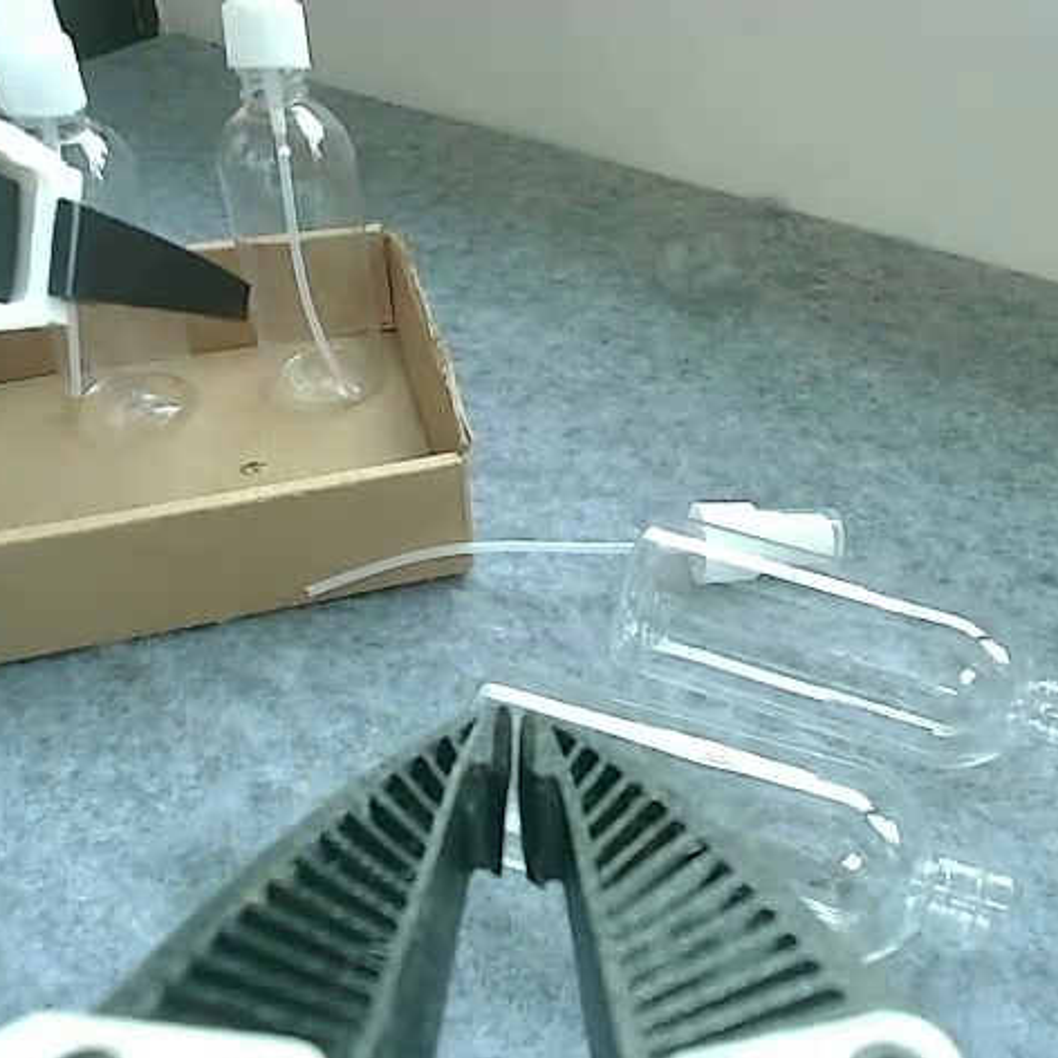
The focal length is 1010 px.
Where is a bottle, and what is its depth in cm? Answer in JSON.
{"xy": [285, 151], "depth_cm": 29.1}
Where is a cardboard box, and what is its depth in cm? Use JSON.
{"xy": [7, 539], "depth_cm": 23.5}
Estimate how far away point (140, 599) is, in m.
0.26
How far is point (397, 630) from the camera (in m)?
0.27
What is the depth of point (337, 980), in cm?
8.3
